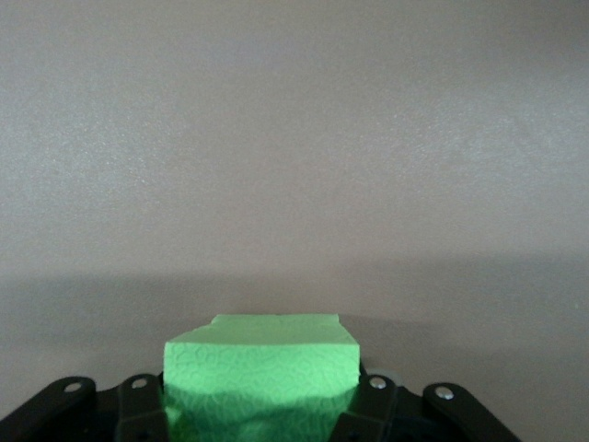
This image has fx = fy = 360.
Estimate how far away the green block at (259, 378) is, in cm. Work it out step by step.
Physical size ~ 5.8 cm
Edges: (164, 378), (357, 378)
Size in the image = 357 - 164 = 193 px
Depth = focal length * physical size / size in the image = 360 * 5.8 / 193 = 10.8 cm
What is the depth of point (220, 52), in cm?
16.1
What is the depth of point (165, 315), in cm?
16.4
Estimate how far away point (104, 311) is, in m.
0.165
